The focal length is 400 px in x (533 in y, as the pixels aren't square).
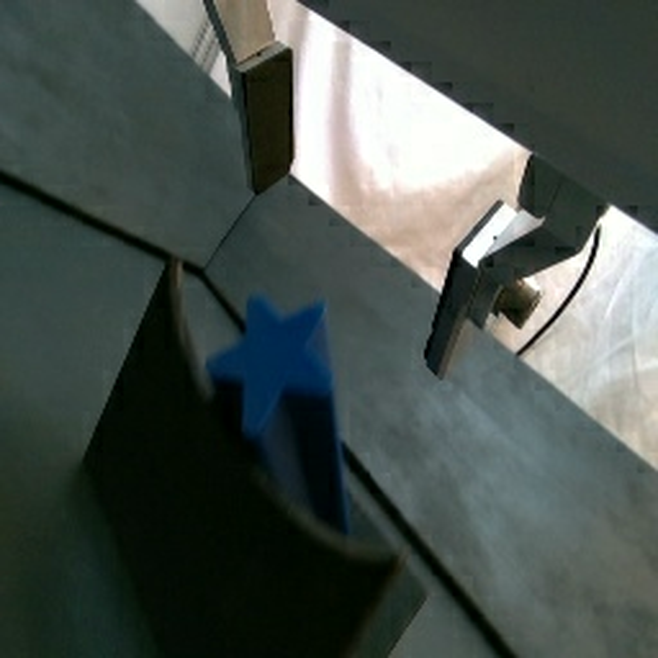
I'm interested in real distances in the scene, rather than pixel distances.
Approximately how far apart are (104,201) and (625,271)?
546mm

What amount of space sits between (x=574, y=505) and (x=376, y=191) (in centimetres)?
43.5

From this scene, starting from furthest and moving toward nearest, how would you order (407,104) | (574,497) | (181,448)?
(407,104), (574,497), (181,448)

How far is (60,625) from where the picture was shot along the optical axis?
0.386 feet

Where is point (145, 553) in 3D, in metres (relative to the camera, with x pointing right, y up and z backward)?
(-0.063, -0.059, -0.142)

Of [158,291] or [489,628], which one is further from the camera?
[489,628]

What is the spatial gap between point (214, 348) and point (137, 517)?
0.214m

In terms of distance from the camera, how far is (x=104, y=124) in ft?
1.282

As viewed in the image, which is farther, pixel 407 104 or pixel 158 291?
pixel 407 104

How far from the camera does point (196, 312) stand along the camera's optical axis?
396mm

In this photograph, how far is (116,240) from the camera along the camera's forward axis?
15.73 inches

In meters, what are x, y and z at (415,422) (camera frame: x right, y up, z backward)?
(0.086, -0.062, -0.368)

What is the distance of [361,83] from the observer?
68.2 centimetres

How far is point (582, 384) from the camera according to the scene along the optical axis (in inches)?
16.52

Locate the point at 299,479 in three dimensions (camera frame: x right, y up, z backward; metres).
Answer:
(-0.008, -0.040, -0.145)

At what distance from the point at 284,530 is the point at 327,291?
1.183 feet

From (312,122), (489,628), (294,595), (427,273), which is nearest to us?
(294,595)

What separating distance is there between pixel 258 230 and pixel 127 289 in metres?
0.231

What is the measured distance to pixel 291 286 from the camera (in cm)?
46.9

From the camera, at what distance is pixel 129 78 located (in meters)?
0.421

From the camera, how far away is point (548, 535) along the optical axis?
12.34 inches

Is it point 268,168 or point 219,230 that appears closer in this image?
point 268,168

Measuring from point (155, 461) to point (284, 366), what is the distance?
0.058 meters
